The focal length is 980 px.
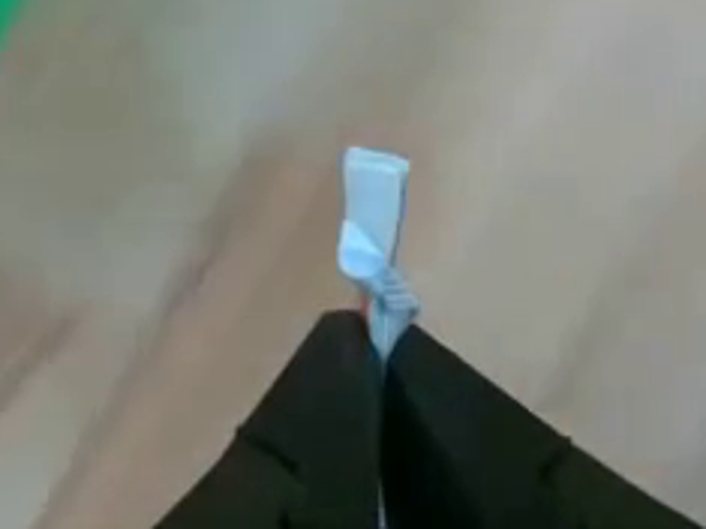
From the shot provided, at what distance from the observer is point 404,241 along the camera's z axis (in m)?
0.203

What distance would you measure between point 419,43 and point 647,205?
6.7 centimetres

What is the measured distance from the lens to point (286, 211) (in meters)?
0.194

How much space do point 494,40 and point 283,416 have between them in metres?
0.134

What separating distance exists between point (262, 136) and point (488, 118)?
4.8 cm

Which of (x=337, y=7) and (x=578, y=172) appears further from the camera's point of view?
(x=578, y=172)

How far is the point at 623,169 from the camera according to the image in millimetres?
215

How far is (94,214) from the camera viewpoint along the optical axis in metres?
0.182

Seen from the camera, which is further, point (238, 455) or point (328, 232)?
point (328, 232)

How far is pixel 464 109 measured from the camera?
199 millimetres

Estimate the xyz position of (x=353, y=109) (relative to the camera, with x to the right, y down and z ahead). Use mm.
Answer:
(0, -31, 192)

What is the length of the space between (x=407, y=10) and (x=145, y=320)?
3.13 inches

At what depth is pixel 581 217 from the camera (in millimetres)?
215

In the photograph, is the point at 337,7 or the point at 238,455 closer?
the point at 238,455

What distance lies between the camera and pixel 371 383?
90 millimetres

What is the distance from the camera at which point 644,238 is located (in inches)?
8.73

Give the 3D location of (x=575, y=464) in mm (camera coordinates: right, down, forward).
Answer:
(16, 15, 74)

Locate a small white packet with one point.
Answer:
(374, 232)
